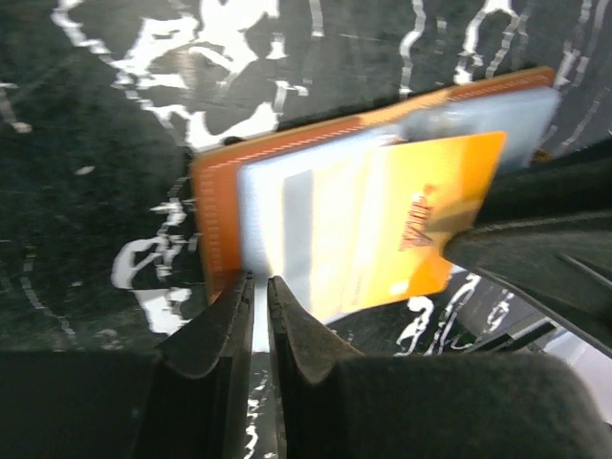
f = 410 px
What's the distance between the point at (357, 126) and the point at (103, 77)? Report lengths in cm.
7.9
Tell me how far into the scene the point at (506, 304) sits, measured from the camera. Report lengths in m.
0.345
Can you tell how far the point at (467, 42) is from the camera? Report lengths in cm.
15.1
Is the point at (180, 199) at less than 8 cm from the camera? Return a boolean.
False
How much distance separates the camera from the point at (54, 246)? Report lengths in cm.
10.9
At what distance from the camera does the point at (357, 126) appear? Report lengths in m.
0.139
